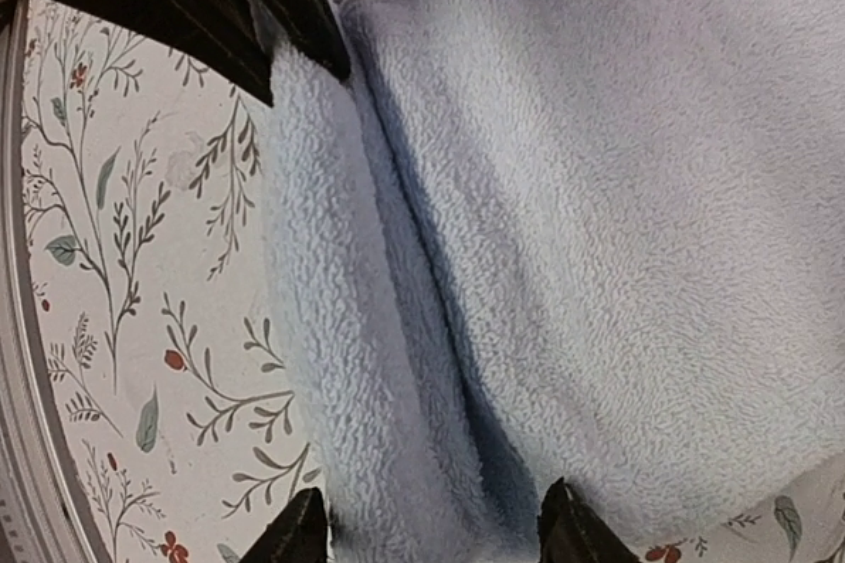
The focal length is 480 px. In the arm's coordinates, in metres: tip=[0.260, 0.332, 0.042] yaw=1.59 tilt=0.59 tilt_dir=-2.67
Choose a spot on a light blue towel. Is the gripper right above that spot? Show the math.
Light blue towel: at (574, 223)
Where the gripper would land: (434, 509)
Gap right in the picture: about 0.030 m
Gap up in the picture: about 0.061 m
Picture right, in the arm's axes = (cos(yaw), sin(yaw)) = (cos(1.59), sin(1.59)) = (-0.019, 1.000)
Picture up, in the arm's axes = (-sin(yaw), cos(yaw)) = (-1.000, -0.019)
Move = gap right * picture right + gap up * picture up = 0.030 * (-0.019, 1.000) + 0.061 * (-1.000, -0.019) = (-0.062, 0.029) m
Target = tip + move = (0.260, 0.332) + (-0.062, 0.029) = (0.198, 0.361) m
Distance to move = sqrt((-0.062)^2 + 0.029^2) = 0.068 m
Lined up (within 0.02 m)? 0.068 >= 0.02, so no
